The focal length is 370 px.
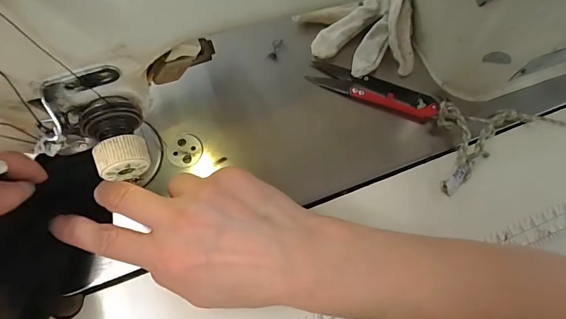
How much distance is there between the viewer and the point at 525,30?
26.1 centimetres

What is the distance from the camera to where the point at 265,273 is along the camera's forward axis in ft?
0.685

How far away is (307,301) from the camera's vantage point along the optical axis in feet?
0.685

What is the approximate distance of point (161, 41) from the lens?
0.433 feet

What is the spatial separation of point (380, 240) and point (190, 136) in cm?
16.1

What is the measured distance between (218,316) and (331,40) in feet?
0.751

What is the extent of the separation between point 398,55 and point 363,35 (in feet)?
0.112

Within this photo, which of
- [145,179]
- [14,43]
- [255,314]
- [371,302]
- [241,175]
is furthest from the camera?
[145,179]

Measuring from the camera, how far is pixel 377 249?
21.4 cm

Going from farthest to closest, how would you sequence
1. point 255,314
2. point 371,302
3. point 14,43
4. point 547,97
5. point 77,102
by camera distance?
point 547,97 > point 255,314 > point 371,302 > point 77,102 > point 14,43

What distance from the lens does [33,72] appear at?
0.123 m

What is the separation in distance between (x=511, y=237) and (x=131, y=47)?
11.19 inches

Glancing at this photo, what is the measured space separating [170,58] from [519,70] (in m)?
0.266

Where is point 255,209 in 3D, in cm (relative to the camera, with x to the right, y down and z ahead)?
(-1.6, 2.9, 21.9)

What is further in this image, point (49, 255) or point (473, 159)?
point (473, 159)

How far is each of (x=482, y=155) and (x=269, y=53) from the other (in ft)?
0.618

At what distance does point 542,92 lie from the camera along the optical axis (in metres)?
0.368

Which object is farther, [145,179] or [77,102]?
[145,179]

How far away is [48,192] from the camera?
24.7 centimetres

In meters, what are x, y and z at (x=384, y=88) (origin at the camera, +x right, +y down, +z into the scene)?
(0.083, -0.058, 0.305)

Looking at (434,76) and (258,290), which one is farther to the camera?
(434,76)

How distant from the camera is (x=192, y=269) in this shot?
207 mm

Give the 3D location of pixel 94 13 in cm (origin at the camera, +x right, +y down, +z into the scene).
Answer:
(-5.6, -4.3, 11.2)
